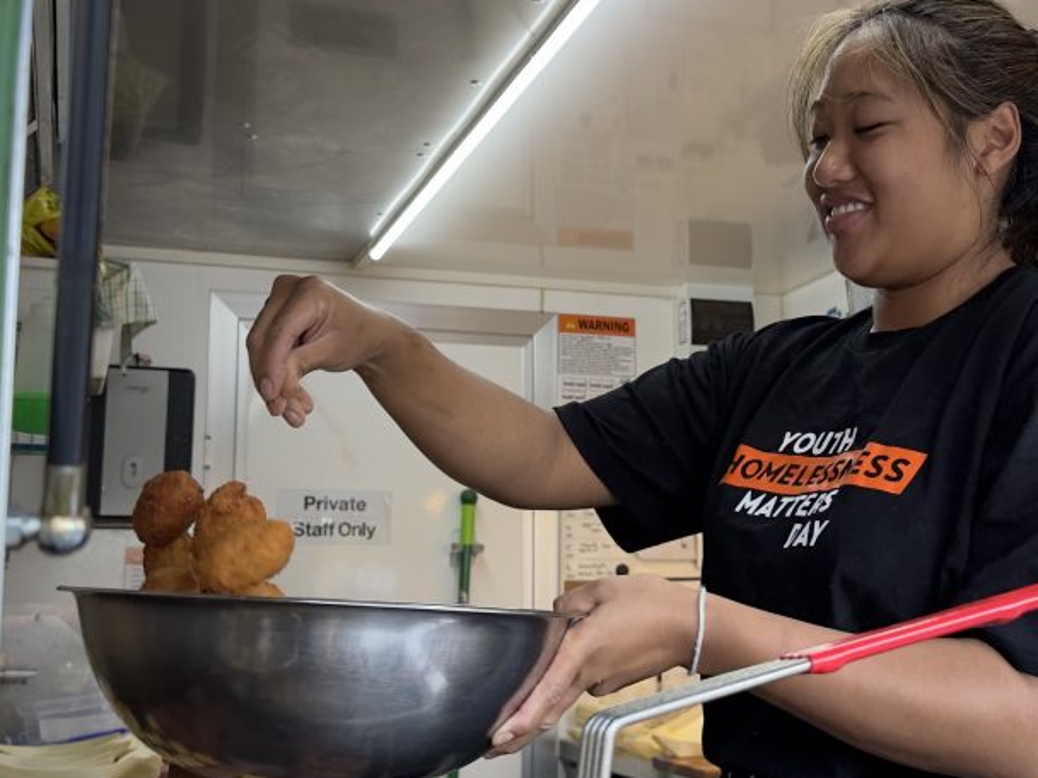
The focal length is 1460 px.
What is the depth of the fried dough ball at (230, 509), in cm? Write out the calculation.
Edge pixels: (192, 532), (265, 507)
Physical size ~ 5.6 cm
Size in pixels = sqrt((265 - 192)**2 + (532 - 507)**2) = 77 px
Depth = focal length * physical size / size in pixels = 1460 * 5.6 / 77 = 106.2 cm
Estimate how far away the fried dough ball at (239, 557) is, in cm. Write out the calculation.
Edge pixels: (194, 557), (291, 557)
Physical size ~ 6.9 cm
Size in pixels = 291 - 194 = 97 px
Depth = focal length * physical size / size in pixels = 1460 * 6.9 / 97 = 103.9 cm
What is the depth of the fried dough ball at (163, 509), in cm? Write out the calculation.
Edge pixels: (165, 471), (165, 546)
Physical size ~ 5.9 cm
Size in pixels = 546 - 471 = 75 px
Depth = focal length * physical size / size in pixels = 1460 * 5.9 / 75 = 114.9 cm
